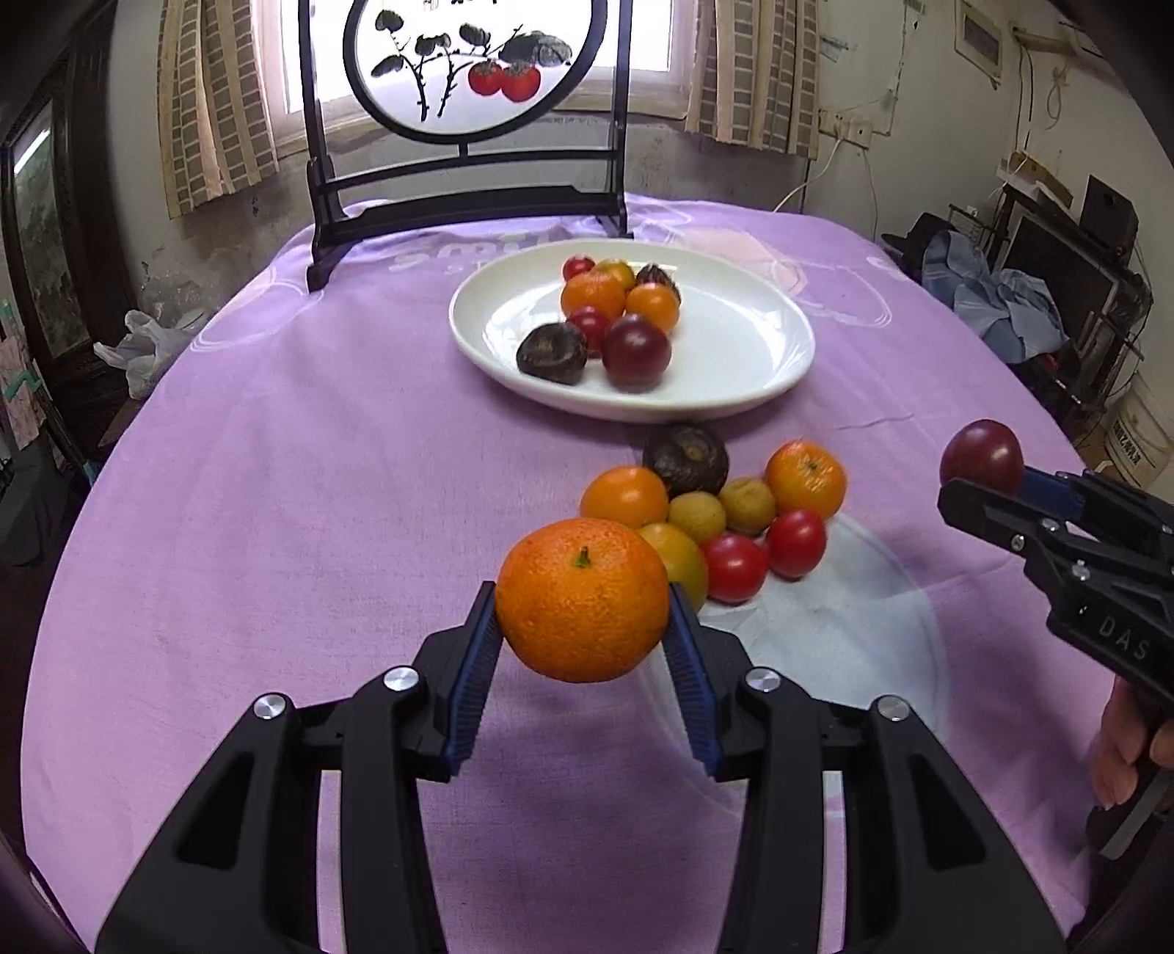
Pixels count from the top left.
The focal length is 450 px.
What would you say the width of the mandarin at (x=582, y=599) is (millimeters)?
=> ~41 millimeters
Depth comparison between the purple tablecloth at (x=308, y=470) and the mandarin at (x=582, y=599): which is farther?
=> the purple tablecloth
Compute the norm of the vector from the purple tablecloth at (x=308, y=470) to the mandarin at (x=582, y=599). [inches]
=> ~7.8 inches
